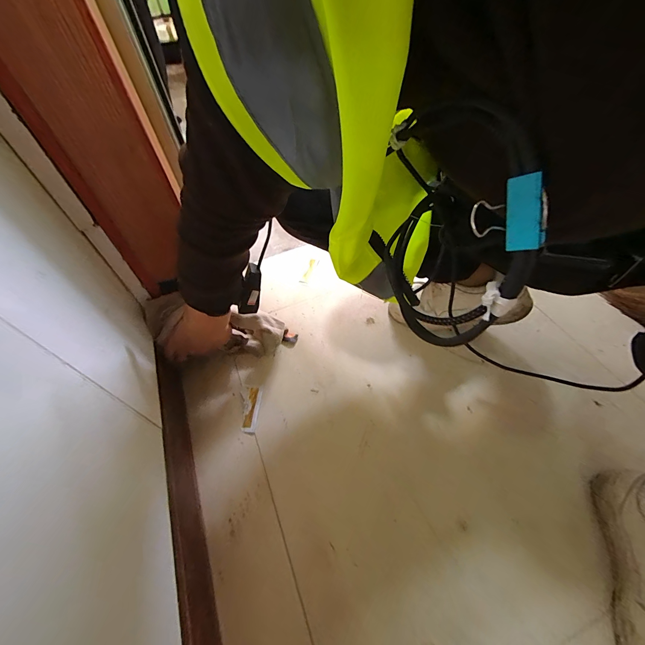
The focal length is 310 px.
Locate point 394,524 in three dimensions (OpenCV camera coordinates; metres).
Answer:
(0.099, 0.277, 0.419)

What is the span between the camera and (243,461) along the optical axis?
47.8 centimetres

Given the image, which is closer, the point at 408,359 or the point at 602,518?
the point at 602,518

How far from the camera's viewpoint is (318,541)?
1.357 ft

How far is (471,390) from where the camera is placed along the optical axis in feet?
1.738

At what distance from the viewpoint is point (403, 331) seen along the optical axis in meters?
0.606

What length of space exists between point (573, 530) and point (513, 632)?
0.455 ft

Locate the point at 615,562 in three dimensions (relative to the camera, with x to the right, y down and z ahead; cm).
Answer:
(34.5, 28.3, 36.0)

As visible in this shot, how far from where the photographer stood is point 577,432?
480mm

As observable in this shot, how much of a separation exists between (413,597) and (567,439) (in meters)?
0.326

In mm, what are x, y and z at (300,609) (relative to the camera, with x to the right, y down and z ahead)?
(-27, 349, 372)

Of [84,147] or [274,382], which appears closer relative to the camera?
[84,147]

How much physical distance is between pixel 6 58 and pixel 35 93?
0.025 metres

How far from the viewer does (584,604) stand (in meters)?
0.348

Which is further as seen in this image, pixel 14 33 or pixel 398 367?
pixel 398 367

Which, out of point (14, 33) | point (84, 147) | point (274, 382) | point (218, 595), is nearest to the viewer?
point (14, 33)

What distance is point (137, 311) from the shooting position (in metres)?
0.458

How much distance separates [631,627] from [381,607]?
260mm

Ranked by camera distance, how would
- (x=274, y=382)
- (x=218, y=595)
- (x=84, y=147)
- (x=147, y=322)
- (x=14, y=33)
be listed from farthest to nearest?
(x=274, y=382)
(x=147, y=322)
(x=218, y=595)
(x=84, y=147)
(x=14, y=33)

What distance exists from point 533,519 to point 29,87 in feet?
2.358

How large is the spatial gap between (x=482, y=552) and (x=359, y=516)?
157 mm

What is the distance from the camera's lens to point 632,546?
1.118 feet

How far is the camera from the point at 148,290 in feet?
1.521
